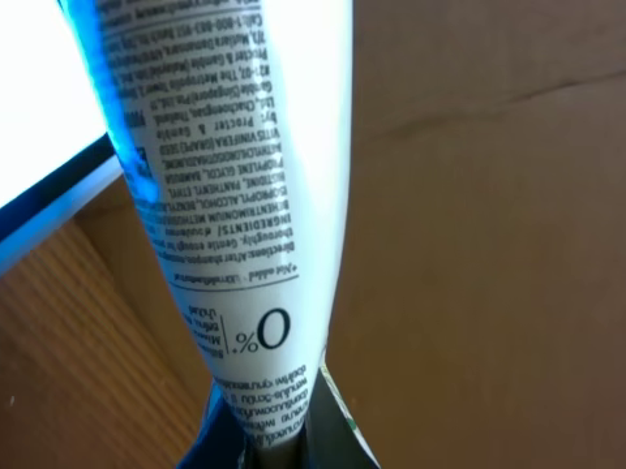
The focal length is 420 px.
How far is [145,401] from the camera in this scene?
24.7 cm

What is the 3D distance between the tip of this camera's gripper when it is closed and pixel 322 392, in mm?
22

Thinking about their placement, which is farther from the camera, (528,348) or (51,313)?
(528,348)

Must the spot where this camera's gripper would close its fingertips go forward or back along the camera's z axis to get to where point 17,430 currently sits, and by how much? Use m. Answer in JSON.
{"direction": "forward", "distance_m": 0.067}

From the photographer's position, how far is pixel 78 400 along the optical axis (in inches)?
7.73

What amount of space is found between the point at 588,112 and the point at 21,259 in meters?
0.27

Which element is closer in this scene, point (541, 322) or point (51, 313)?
point (51, 313)

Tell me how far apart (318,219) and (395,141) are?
161 millimetres

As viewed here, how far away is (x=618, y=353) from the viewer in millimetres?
285

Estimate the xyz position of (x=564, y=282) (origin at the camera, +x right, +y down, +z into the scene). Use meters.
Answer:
(0.144, 0.028, 0.256)

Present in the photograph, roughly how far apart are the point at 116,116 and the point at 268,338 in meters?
0.04

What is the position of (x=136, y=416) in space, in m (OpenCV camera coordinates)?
(-0.102, 0.105, 0.234)

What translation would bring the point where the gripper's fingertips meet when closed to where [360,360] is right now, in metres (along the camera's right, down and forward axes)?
(0.040, 0.051, 0.198)

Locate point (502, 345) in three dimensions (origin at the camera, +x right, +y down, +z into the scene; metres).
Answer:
(0.122, 0.072, 0.284)

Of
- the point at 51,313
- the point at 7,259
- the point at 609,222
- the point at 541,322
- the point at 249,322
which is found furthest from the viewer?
the point at 541,322

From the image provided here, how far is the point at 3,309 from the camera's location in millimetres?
168

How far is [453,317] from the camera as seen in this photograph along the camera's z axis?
272 mm

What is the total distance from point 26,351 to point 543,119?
257 mm

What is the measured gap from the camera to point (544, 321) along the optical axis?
27.3cm

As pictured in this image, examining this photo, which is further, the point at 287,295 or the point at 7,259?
the point at 7,259

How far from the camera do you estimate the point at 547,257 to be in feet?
0.81

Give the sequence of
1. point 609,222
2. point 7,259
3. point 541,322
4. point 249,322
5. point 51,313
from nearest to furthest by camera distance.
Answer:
point 249,322, point 7,259, point 51,313, point 609,222, point 541,322

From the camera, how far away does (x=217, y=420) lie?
0.07 metres

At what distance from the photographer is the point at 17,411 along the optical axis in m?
0.16

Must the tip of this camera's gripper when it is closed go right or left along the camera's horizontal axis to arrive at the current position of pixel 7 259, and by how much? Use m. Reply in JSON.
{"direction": "left", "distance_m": 0.069}

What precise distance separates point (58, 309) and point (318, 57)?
0.20 metres

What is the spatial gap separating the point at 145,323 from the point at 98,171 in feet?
0.56
